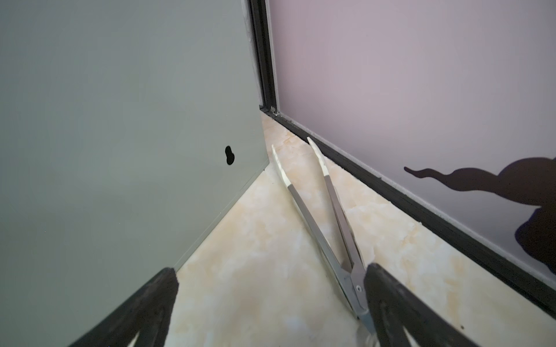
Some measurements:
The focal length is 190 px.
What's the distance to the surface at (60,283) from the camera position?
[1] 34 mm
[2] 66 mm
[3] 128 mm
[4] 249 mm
3
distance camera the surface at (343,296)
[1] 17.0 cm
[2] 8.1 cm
1
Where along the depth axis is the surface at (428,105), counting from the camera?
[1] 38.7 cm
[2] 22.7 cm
2
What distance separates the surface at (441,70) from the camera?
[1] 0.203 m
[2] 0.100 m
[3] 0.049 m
1
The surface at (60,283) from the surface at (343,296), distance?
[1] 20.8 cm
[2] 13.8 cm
1
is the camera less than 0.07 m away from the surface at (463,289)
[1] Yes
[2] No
2
